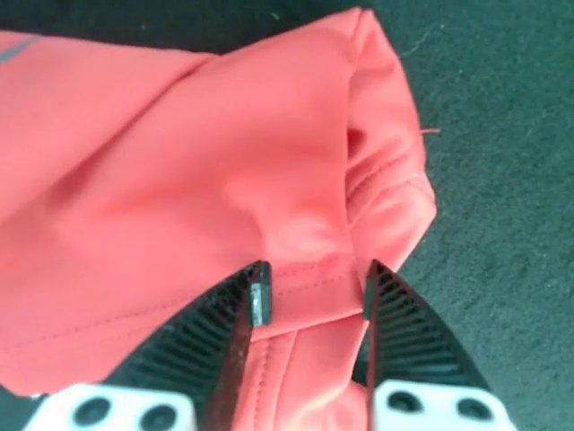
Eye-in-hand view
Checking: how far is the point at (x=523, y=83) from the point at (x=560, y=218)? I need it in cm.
4.8 cm
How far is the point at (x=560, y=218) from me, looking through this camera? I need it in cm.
13.9 cm
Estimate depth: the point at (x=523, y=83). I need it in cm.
12.5 cm
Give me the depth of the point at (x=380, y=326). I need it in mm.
100 mm
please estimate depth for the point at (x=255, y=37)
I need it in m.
0.133 m
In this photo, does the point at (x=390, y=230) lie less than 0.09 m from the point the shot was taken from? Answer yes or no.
No
